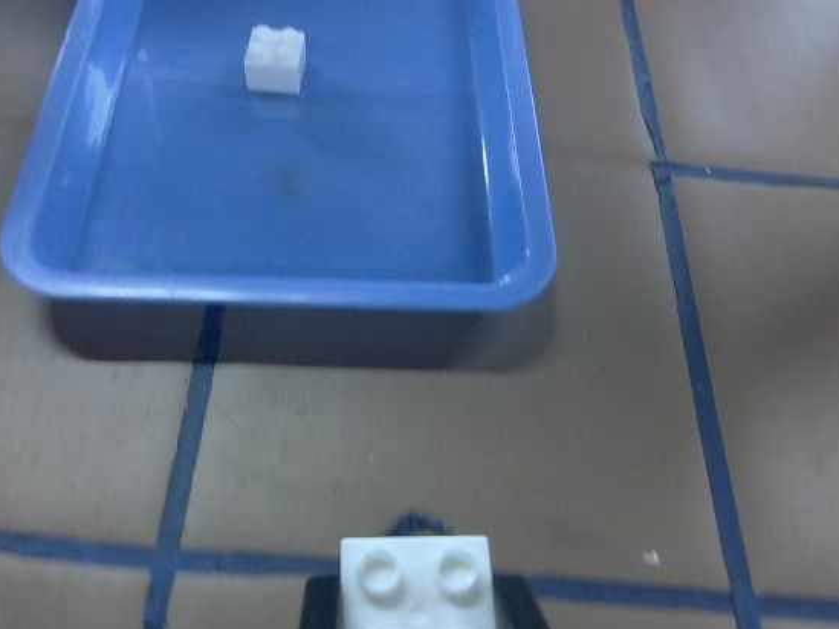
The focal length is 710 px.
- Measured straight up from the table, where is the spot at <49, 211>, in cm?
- approximately 2.1 cm
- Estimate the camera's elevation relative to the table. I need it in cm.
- approximately 29.5 cm
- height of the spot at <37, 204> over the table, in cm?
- approximately 2.9 cm
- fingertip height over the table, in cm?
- approximately 12.8 cm
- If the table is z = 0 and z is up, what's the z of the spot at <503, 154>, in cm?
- approximately 1.9 cm
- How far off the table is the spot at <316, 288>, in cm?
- approximately 3.2 cm
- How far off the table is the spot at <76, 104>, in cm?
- approximately 2.3 cm
